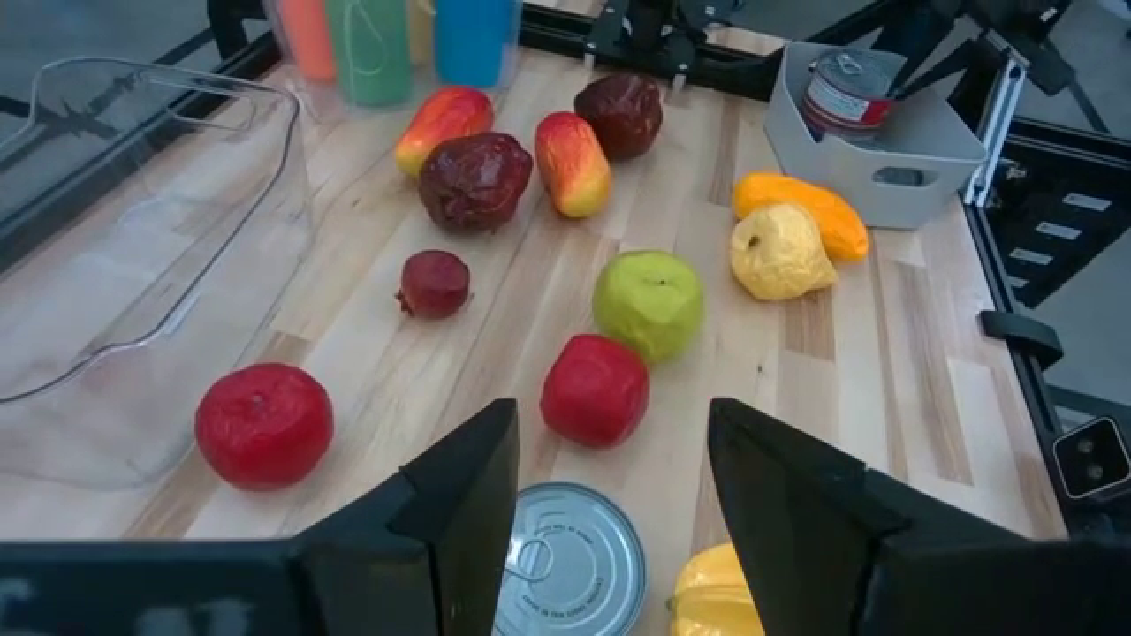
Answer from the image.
[INFO] sensor-to-can at column 566, row 566 distance: 11 inches.
[INFO] the red apple at column 594, row 389 depth estimate: 13 inches.
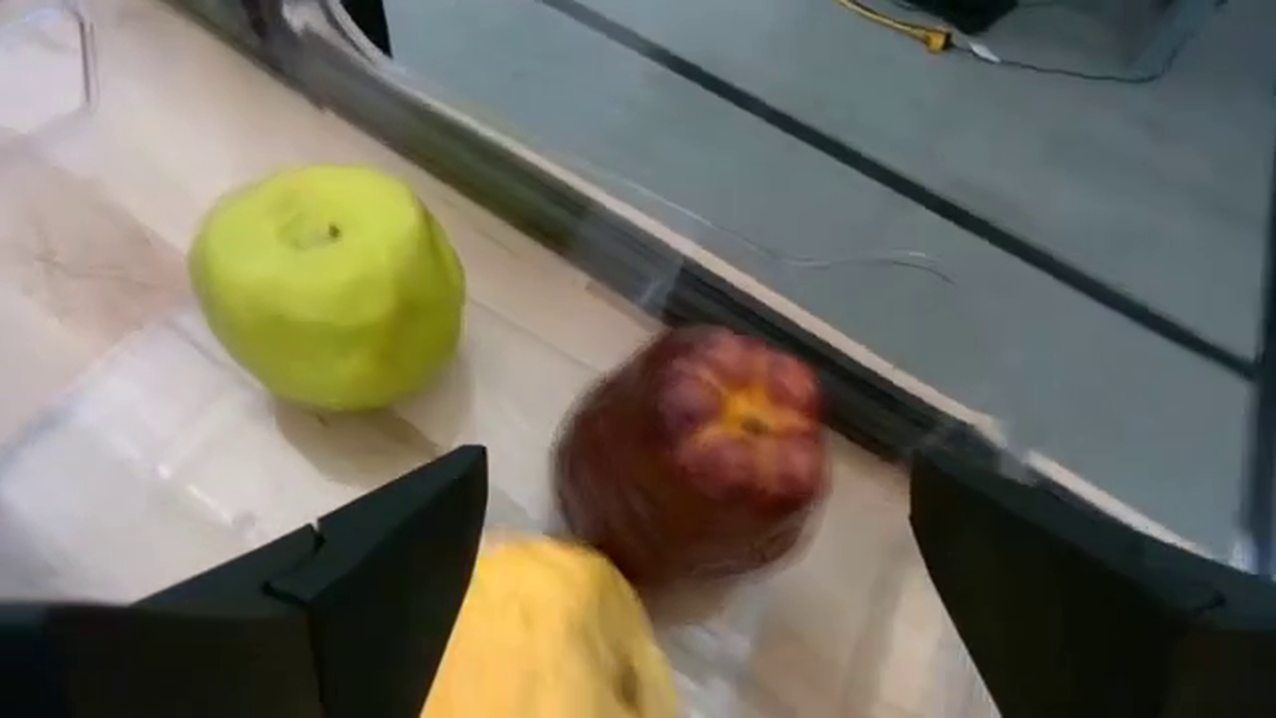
[INFO] sensor-to-green toy apple at column 327, row 286 distance: 7 inches.
[INFO] the yellow-red toy fruit at column 696, row 457 depth estimate: 6 inches.
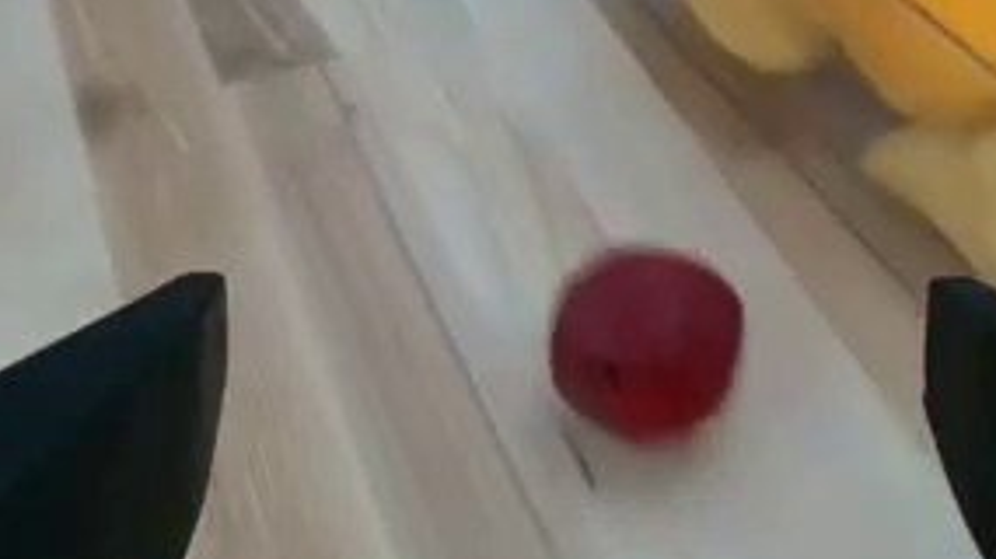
[INFO] sensor-to-small dark-red fruit at column 644, row 344 distance: 10 inches.
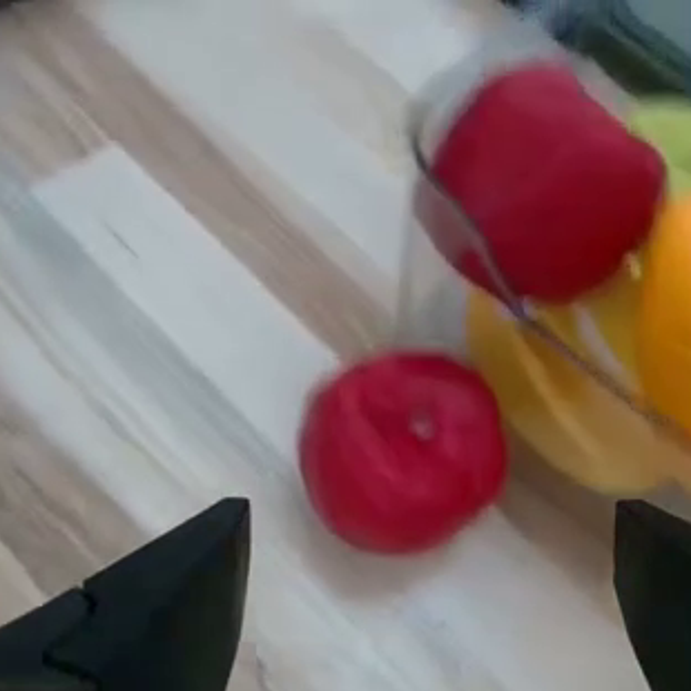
[INFO] sensor-to-loose red fruit at column 406, row 449 distance: 8 inches.
